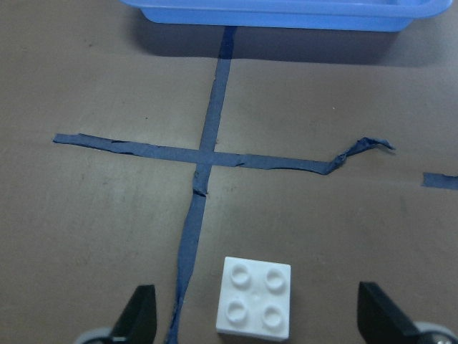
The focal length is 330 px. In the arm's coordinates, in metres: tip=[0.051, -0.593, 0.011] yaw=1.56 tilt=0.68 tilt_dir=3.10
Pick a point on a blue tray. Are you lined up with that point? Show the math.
Blue tray: pixel (334, 14)
Spot straight below the gripper: (255, 292)
Error right in the picture ≈ 0.064 m
Error up in the picture ≈ 0.180 m
Picture right, in the arm's axes = (cos(yaw), sin(yaw)) = (cos(1.56), sin(1.56)) = (0.011, 1.000)
Picture up, in the arm's axes = (-sin(yaw), cos(yaw)) = (-1.000, 0.011)
Move = error right × picture right + error up × picture up = 0.064 × (0.011, 1.000) + 0.180 × (-1.000, 0.011) = (-0.179, 0.066) m
Goal = tip + move = (0.051, -0.593) + (-0.179, 0.066) = (-0.128, -0.527) m
Length of the move = √((-0.179)² + 0.066²) = 0.191 m
Lined up (within 0.02 m)? 0.191 ≥ 0.02, so no
